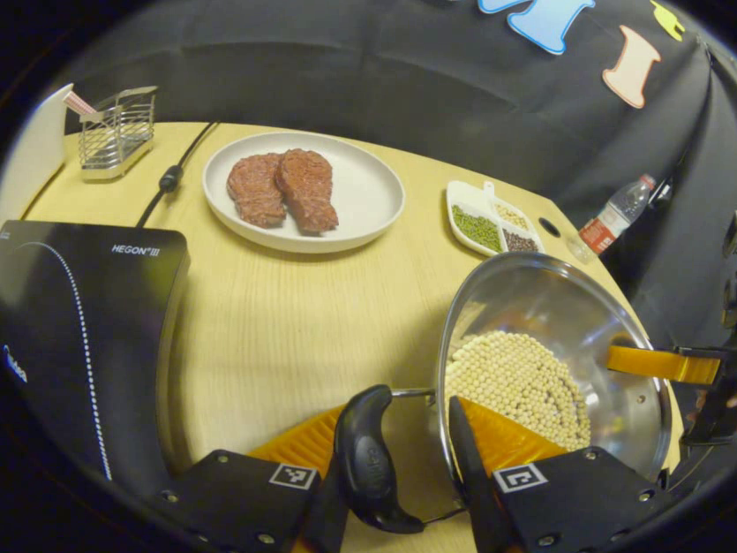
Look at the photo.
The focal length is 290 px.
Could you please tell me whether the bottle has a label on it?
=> Yes, it does.
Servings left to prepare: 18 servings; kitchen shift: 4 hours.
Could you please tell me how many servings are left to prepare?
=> There are 18 servings left to prepare.
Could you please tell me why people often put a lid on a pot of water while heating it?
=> A lid traps heat, so the water boils sooner.
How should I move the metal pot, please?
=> Keep it level to avoid spills.
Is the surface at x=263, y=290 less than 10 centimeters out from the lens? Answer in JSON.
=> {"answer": false}
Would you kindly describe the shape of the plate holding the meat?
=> The plate is oval with a raised rim.
